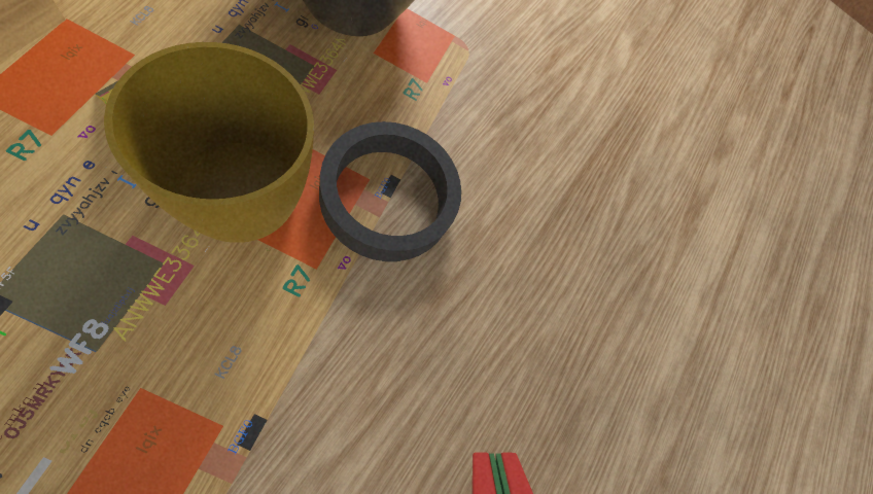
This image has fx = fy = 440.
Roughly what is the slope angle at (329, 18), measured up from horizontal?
65°
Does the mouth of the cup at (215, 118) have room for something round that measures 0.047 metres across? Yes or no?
yes
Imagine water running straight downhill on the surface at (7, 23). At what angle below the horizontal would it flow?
90°
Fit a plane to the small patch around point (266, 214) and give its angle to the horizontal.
85°
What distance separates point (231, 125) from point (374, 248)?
0.123 metres
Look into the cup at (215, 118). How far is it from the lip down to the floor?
0.078 metres
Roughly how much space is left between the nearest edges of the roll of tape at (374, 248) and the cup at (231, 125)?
0.009 metres
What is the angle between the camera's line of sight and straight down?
25°
